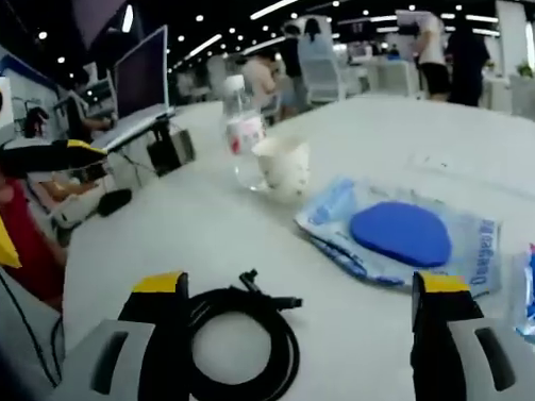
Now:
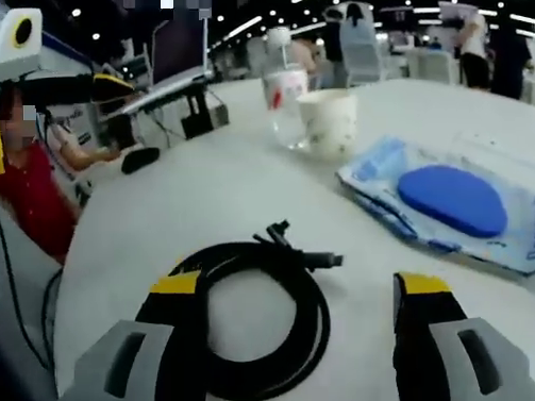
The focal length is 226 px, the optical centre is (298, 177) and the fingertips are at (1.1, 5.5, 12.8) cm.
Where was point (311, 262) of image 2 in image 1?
[278, 305]
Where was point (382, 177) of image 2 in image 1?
[335, 219]
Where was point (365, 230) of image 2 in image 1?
[321, 272]
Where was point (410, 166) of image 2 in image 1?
[359, 206]
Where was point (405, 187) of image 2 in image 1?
[356, 228]
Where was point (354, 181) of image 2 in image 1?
[310, 225]
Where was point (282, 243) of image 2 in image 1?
[253, 289]
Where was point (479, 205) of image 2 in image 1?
[424, 239]
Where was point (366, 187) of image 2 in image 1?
[320, 231]
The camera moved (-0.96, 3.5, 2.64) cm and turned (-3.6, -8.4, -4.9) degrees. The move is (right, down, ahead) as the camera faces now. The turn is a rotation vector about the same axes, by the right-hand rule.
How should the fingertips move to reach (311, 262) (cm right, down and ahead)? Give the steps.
In image 1: (278, 305)
Lens distortion: too large to triangulate
Depth ≈ 12.8 cm
Right of the camera ≈ 0.8 cm
Down from the camera ≈ 5.1 cm
From the fingertips = (right, down, depth) - fingertips = (0.8, 5.1, 12.8) - (1.1, 5.5, 12.8) = (-0.3, -0.4, 0.0) cm
Between the fingers? yes
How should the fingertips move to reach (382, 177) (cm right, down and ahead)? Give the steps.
In image 1: (335, 219)
Lens distortion: small
With the camera's turn undone = (335, 219) rotated by (3.6, 8.4, 4.9) degrees = (366, 210)
Parallax in y = 210 - 177 = 33 px
Pixels from centre = 210 - 177 = 33 px
Depth = (focal length · move down - pixels from centre · move ahead) / parallax = (226 · 3.5 - 33 · 2.64) / 33 = (791 - 87.12) / 33 = 703.88 / 33 = 21.3 cm
Right of the camera ≈ 8.3 cm
Down from the camera ≈ 0.0 cm
From the fingertips = (right, down, depth) - fingertips = (8.3, 0.0, 21.3) - (1.1, 5.5, 12.8) = (7.2, -5.5, 8.5) cm
Between the fingers? no
